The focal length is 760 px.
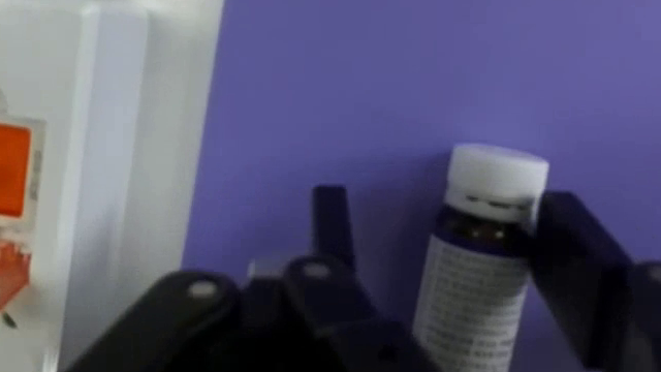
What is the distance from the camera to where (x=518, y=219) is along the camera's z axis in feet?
0.57

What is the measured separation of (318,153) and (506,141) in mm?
47

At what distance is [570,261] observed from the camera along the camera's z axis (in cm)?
14.9

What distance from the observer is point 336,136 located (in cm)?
19.1

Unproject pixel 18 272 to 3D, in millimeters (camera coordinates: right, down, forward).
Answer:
(-66, 18, 160)

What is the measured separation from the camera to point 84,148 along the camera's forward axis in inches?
6.16

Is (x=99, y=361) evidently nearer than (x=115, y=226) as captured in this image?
Yes

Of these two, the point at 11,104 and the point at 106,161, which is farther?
the point at 106,161

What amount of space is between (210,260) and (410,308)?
54mm

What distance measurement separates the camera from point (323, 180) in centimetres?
19.4

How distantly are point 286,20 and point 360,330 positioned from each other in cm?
10.4

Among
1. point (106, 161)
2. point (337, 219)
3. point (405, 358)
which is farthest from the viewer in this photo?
point (106, 161)

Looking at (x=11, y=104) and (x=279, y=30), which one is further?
(x=279, y=30)

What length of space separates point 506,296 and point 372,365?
86 mm

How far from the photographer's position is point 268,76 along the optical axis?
18.9 cm

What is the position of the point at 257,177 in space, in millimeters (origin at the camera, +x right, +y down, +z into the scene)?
(-19, -2, 195)

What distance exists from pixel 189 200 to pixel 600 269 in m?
0.10

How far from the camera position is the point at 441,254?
0.18 meters

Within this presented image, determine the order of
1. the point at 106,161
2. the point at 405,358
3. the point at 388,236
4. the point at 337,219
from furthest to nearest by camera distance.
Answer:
the point at 388,236 > the point at 106,161 > the point at 337,219 > the point at 405,358

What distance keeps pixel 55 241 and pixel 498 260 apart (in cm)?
9.7

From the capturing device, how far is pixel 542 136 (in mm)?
190

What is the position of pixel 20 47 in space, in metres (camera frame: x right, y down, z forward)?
(-0.063, -0.028, 0.150)

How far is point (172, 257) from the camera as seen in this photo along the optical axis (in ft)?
0.66
